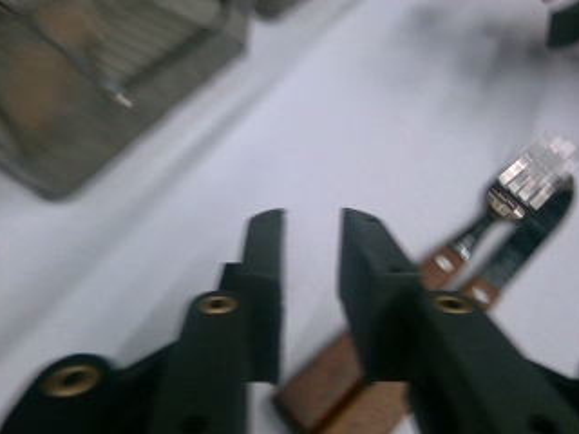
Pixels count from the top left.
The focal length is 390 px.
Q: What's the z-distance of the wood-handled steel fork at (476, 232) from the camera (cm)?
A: Estimated at 18.3 centimetres.
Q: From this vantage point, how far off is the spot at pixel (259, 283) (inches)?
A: The camera is 3.0 inches from the spot at pixel (259, 283).
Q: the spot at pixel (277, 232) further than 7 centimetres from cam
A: Yes
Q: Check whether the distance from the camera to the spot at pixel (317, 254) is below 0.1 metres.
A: No
